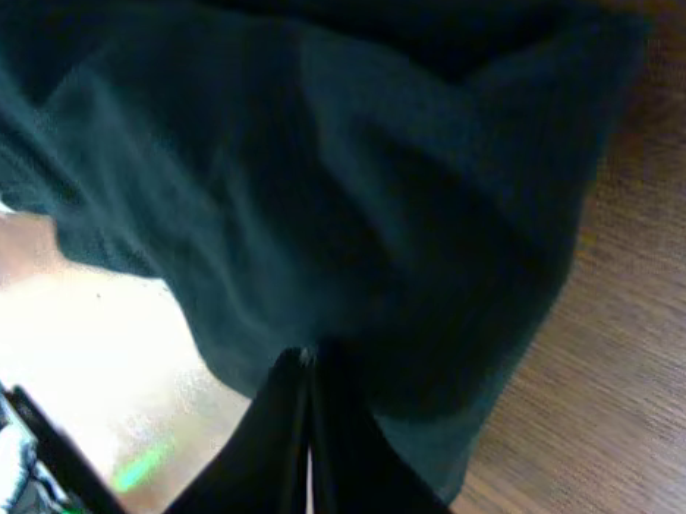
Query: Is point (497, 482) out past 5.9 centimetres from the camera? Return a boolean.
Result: True
